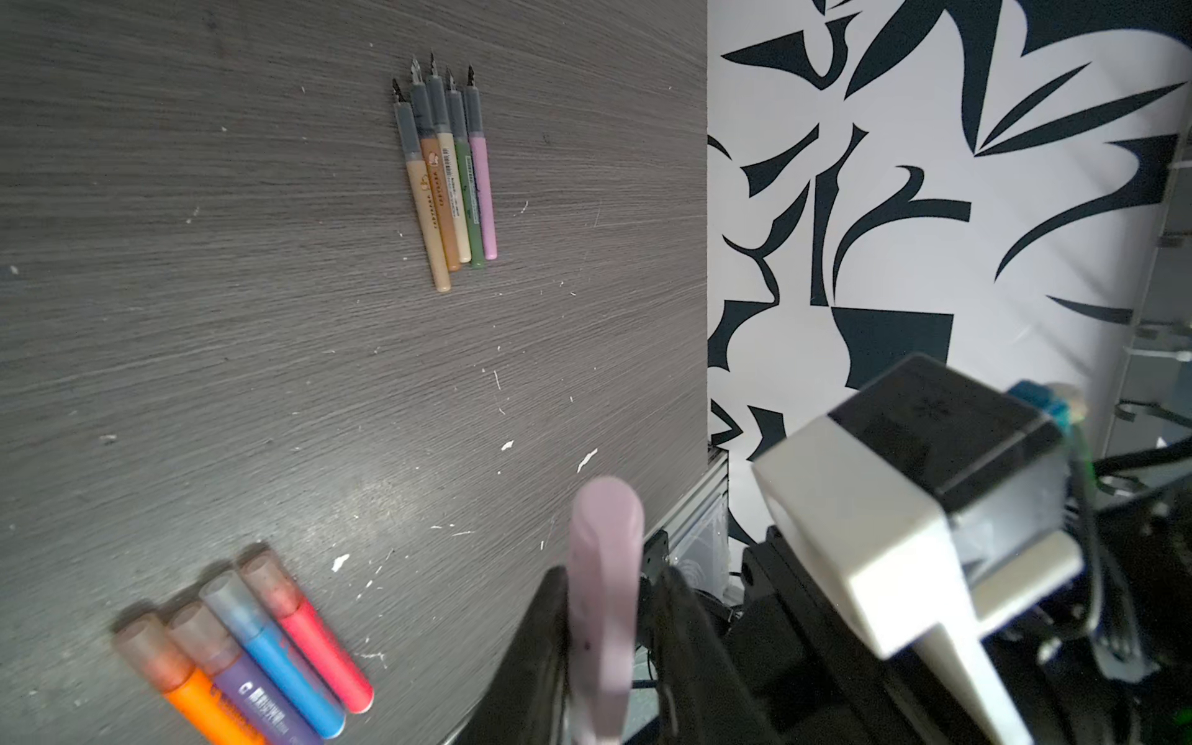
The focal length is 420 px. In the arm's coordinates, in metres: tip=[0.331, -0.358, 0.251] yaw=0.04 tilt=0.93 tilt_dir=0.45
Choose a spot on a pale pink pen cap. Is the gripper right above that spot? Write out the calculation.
Pale pink pen cap: at (606, 528)
Where the gripper would land: (288, 415)
Gap right in the image ≈ -0.016 m (measured in the arm's xy plane; from this camera angle, the point appears right of the landing spot)
Gap up in the image ≈ 0.026 m (measured in the arm's xy plane; from this camera angle, the point appears below the landing spot)
Image right, in the arm's axes = (cos(yaw), sin(yaw)) = (cos(0.04), sin(0.04)) = (0.999, 0.040)
Image up, in the arm's axes = (-sin(yaw), cos(yaw)) = (-0.040, 0.999)
Move = gap right × image right + gap up × image up = -0.016 × (0.999, 0.040) + 0.026 × (-0.040, 0.999) = (-0.017, 0.025) m
New position = tip + move = (0.331, -0.358) + (-0.017, 0.025) = (0.314, -0.333) m
Distance to move = √((-0.017)² + 0.025²) = 0.030 m
Lined up (within 0.02 m)? 0.030 ≥ 0.02, so no
